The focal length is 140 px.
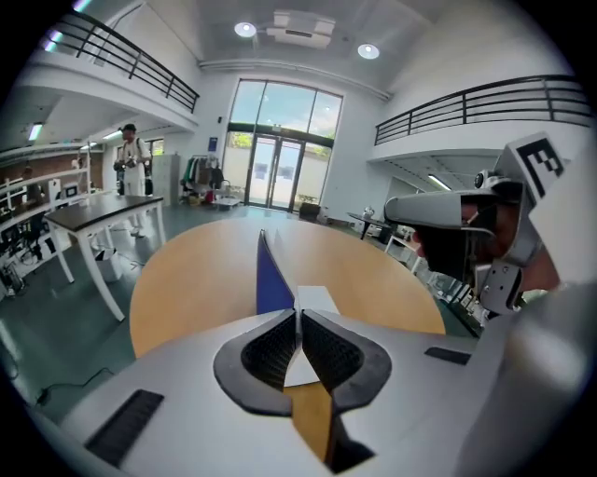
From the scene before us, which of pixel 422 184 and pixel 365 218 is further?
pixel 422 184

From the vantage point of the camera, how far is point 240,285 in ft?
0.952

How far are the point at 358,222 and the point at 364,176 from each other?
1.403 m

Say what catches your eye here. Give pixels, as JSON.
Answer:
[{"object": "blue cover", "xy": [270, 279]}, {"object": "white page", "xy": [315, 299]}]

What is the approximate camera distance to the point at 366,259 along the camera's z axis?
0.526 metres

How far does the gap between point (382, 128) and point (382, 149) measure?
0.864 meters

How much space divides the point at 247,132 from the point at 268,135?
587 mm

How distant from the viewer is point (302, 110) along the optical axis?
10.111 feet

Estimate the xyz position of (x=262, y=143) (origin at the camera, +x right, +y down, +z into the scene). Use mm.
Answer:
(-941, -2757, 3452)

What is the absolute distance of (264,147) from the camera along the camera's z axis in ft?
11.481

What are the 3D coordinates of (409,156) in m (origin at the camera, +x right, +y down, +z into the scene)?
(2.369, -1.769, 2.202)

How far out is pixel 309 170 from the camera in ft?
12.524

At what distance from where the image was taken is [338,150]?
11.227 ft

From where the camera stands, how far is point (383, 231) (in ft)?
13.537

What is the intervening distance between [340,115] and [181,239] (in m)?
4.694

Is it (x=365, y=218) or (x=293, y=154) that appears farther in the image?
(x=293, y=154)

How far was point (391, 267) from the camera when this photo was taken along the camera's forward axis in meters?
0.495

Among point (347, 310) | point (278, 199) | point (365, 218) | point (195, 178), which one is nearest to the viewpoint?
point (347, 310)
